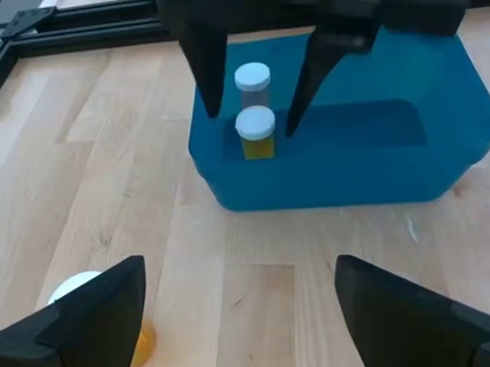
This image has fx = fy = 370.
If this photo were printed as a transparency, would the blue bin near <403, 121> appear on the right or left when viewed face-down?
left
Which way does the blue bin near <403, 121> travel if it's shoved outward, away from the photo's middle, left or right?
right
